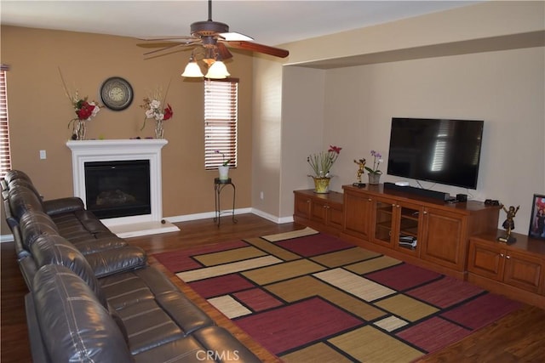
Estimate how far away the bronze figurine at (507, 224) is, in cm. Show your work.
Edges: (510, 206), (507, 243)
Actual size ≈ 36.8 cm
Size in the image = √((510 - 507)² + (243 - 206)²) = 37 px
Focal length ≈ 430 px
Distance from the camera = focal length · actual size / size in the image = 430 · 36.8 / 37 = 427.7 cm
